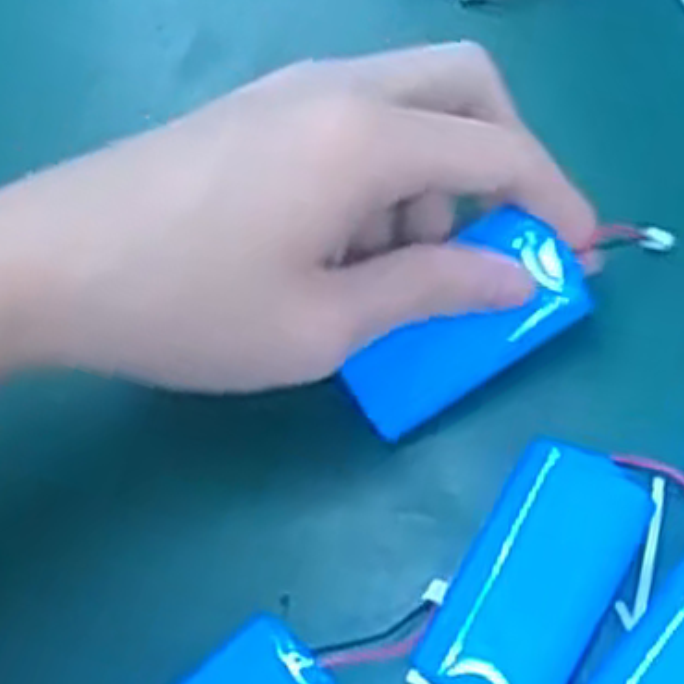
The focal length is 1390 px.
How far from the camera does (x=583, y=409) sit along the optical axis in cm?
38.5

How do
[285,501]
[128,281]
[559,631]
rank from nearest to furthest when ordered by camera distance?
1. [128,281]
2. [559,631]
3. [285,501]

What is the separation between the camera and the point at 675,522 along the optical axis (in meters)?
0.364

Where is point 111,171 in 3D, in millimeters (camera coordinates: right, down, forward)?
(-53, -39, 323)

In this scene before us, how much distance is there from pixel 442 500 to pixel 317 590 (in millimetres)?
42

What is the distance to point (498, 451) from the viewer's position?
1.257ft

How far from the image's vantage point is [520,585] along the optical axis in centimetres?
36.3

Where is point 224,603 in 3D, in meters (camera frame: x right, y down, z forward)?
(-0.032, 0.072, 0.398)

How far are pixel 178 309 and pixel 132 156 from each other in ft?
0.126

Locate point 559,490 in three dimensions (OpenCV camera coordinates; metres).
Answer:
(0.057, 0.039, 0.364)

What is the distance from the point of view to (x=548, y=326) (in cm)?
37.2

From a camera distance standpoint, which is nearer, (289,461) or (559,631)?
(559,631)

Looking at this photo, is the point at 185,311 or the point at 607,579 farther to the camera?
the point at 607,579

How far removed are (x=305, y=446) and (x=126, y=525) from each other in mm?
55

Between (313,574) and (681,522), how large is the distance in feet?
0.332

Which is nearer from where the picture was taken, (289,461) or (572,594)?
(572,594)

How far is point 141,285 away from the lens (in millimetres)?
317

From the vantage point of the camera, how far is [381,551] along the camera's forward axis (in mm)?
384

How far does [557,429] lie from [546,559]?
0.129 feet

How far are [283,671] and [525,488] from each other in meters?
0.077

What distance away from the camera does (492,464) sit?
0.383 m

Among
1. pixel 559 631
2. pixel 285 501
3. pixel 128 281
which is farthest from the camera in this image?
pixel 285 501

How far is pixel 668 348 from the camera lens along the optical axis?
1.272 feet
